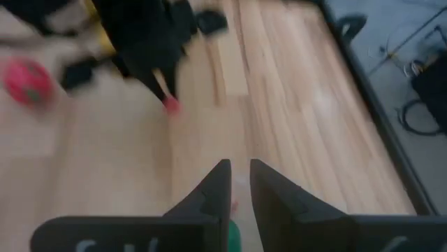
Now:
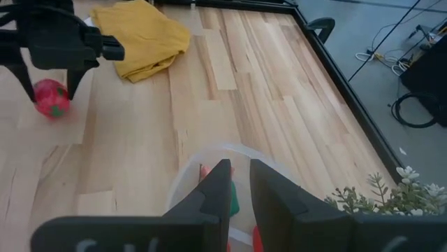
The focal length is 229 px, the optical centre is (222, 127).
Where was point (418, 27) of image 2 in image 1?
[437, 28]
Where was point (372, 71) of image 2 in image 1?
[383, 71]
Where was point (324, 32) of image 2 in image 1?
[353, 30]
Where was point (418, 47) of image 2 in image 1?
[434, 49]
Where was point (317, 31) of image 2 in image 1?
[345, 27]
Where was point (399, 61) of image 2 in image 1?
[412, 63]
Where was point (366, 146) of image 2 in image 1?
[392, 176]
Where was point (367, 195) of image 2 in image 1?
hidden
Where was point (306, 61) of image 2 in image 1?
[330, 64]
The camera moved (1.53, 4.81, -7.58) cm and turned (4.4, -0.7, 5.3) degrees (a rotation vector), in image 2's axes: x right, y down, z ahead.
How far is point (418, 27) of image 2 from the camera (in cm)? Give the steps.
Same point in image 1: (437, 28)
Lens distortion: small
With the camera's turn undone = (437, 28) rotated by (-4.4, 0.7, -5.3) degrees = (426, 28)
Shift in x = 426 - 418 = 8 px, too small to triangulate
Depth by eye ≈ 286.5 cm
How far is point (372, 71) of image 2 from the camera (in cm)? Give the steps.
Same point in image 1: (383, 71)
Lens distortion: small
With the camera's turn undone = (383, 71) rotated by (-4.4, 0.7, -5.3) degrees = (379, 74)
Shift in x = 379 - 372 = 7 px, too small to triangulate
Depth by eye ≈ 217.5 cm
